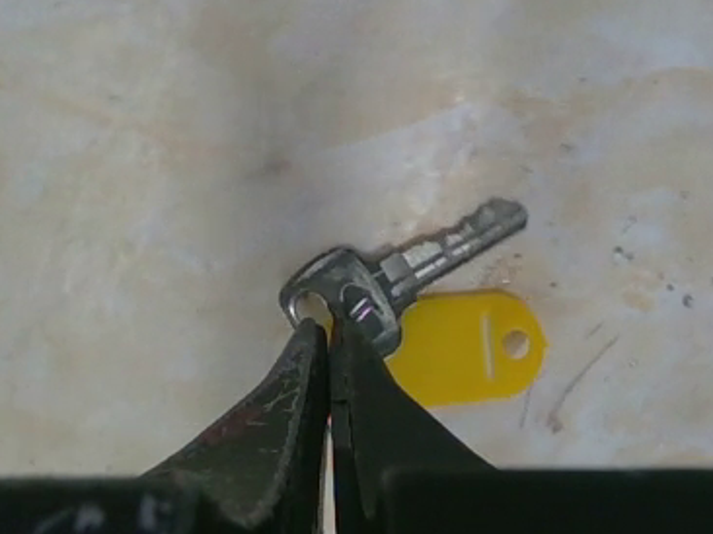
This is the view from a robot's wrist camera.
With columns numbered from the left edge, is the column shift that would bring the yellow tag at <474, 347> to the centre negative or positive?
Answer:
negative
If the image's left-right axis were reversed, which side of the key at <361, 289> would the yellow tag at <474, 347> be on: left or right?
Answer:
left
